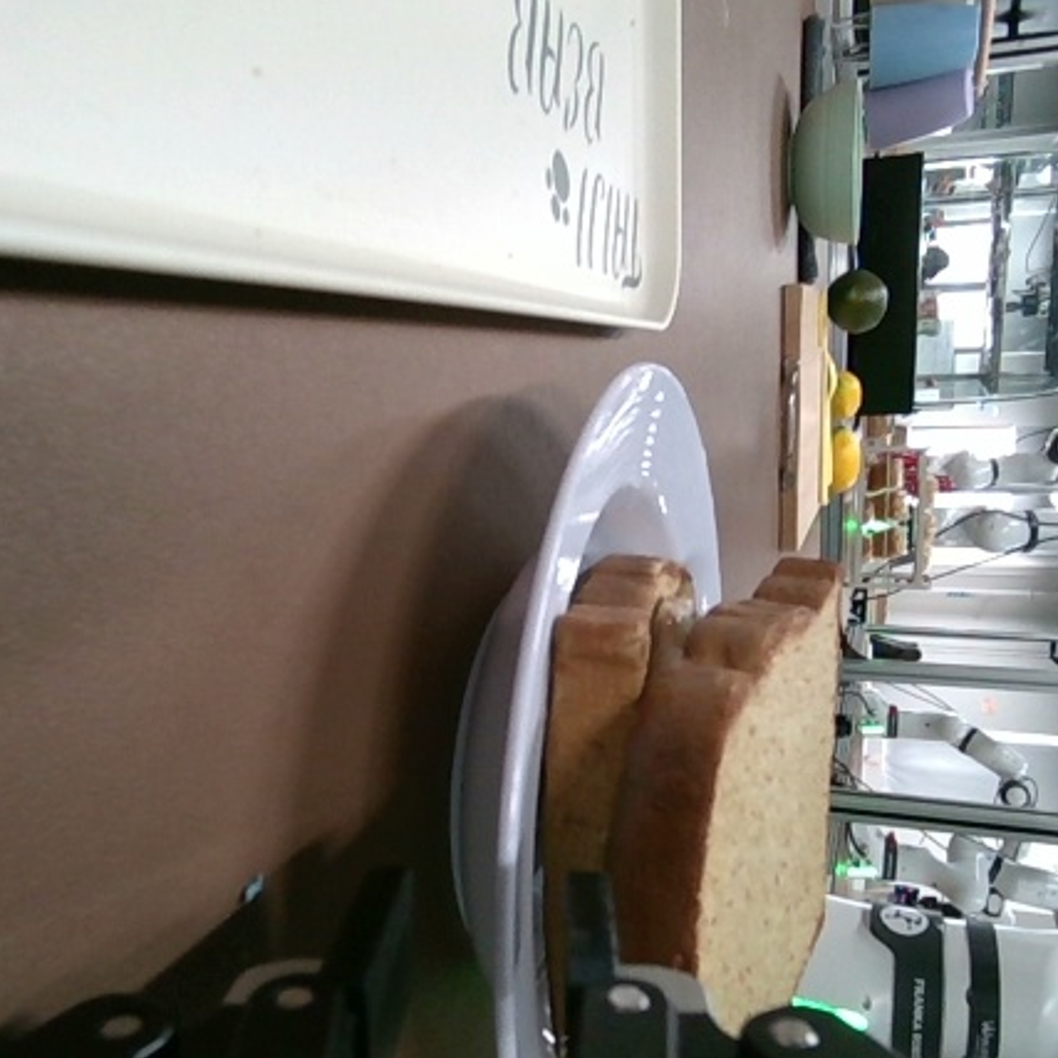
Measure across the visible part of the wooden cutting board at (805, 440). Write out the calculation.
True size ~ 23.9 cm
Edges: (805, 286), (805, 538)
Apparent size = 538 - 286 = 252 px
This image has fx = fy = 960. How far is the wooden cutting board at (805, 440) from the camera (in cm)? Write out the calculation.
Distance = focal length * true size / apparent size = 960 * 23.9 / 252 = 91.0 cm
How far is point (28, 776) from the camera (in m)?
0.109
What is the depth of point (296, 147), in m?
0.151
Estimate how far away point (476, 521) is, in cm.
22.6
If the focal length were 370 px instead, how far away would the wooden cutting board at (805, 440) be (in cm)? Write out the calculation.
Distance = focal length * true size / apparent size = 370 * 23.9 / 252 = 35.1 cm
